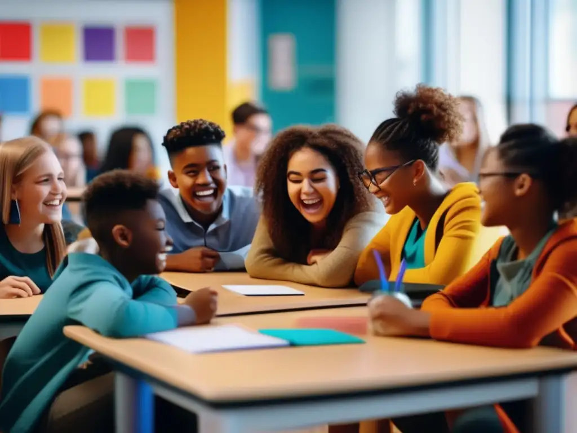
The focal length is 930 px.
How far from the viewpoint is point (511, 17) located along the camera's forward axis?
23.7ft

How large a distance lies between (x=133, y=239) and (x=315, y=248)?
1.15 m

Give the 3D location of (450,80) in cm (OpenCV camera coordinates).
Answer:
(149, -125, 848)

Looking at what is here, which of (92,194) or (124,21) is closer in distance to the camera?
(92,194)

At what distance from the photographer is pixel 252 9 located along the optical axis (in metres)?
9.88

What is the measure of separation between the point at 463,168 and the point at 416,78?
3396mm

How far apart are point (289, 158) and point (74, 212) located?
3182 millimetres

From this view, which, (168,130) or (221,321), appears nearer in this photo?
(221,321)

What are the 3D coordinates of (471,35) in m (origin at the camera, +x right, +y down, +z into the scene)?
(1.58, -1.56, 8.00)

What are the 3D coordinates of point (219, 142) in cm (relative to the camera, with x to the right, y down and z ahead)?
(-26, -28, 352)

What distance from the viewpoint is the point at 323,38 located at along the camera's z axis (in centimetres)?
1001

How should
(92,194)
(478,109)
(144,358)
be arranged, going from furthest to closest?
(478,109) > (92,194) > (144,358)

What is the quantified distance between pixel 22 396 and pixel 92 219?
1.51 ft

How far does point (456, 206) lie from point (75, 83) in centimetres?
705

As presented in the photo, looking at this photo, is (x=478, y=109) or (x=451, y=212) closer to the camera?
(x=451, y=212)

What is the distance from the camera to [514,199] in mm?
2023

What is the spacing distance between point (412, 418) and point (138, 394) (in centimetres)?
76

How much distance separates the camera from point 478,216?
2.80 meters

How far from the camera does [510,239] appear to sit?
2.15 metres

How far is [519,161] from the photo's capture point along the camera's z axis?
2014mm

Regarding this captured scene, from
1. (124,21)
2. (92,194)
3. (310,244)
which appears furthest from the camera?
(124,21)

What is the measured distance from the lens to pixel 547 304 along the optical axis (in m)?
1.92

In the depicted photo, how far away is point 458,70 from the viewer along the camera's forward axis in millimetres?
8273
